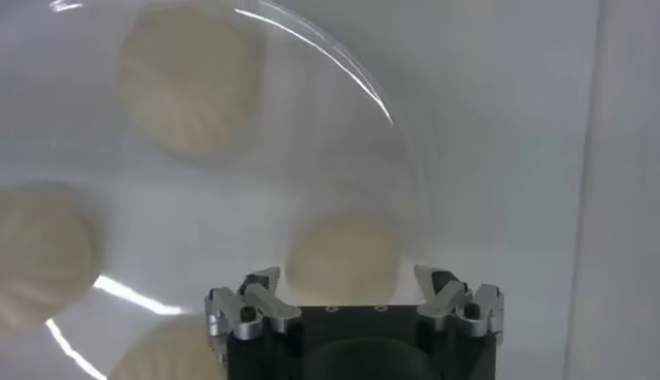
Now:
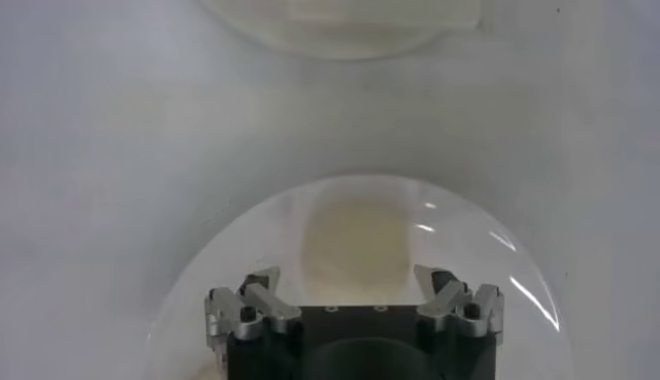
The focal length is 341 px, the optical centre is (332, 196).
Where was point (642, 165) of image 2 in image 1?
[522, 51]
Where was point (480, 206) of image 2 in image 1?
[348, 62]
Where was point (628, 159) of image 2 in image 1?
[509, 42]
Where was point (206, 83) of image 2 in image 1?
out of view
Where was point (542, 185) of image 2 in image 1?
[420, 53]
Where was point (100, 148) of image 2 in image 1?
out of view
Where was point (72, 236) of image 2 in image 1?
out of view
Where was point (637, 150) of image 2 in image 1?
[519, 34]
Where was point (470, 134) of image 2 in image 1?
out of view
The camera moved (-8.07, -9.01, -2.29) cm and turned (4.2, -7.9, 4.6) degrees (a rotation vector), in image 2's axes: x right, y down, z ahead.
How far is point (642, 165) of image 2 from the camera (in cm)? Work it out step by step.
In image 1: (522, 51)
Lens distortion: small
Without the rotation = (522, 51) rotated by (-4.2, 7.9, -4.6) degrees = (569, 51)
Shift in y = 51 - 165 = -114 px
Pixels from centre = 51 - 196 = -145 px
Depth = (focal length * move down - pixels from centre * move ahead) / shift = (341 * (-9.01) - (-145) * (-2.29)) / (-114) = (-3072.41 - 332.05) / (-114) = -3404.46 / (-114) = 29.9 cm
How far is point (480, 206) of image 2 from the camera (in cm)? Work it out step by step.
In image 1: (348, 62)
Lens distortion: small
Without the rotation = (348, 62) rotated by (-4.2, 7.9, -4.6) degrees = (385, 86)
Shift in y = 86 - 206 = -120 px
Pixels from centre = 86 - 196 = -110 px
Depth = (focal length * move down - pixels from centre * move ahead) / shift = (341 * (-9.01) - (-110) * (-2.29)) / (-120) = (-3072.41 - 251.9) / (-120) = -3324.31 / (-120) = 27.7 cm
